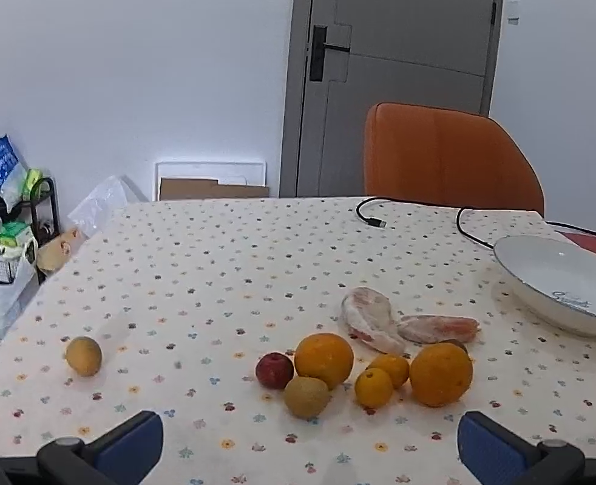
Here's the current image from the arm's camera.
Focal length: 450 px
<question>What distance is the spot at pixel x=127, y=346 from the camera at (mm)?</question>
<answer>roughly 325 mm</answer>
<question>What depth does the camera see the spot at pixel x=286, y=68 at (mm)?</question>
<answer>roughly 1780 mm</answer>
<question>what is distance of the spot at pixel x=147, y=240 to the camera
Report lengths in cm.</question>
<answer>roughly 52.1 cm</answer>
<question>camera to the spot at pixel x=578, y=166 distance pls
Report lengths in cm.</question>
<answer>roughly 129.3 cm</answer>
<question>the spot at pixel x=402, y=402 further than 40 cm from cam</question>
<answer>no</answer>
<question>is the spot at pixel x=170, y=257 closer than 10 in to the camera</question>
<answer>no</answer>
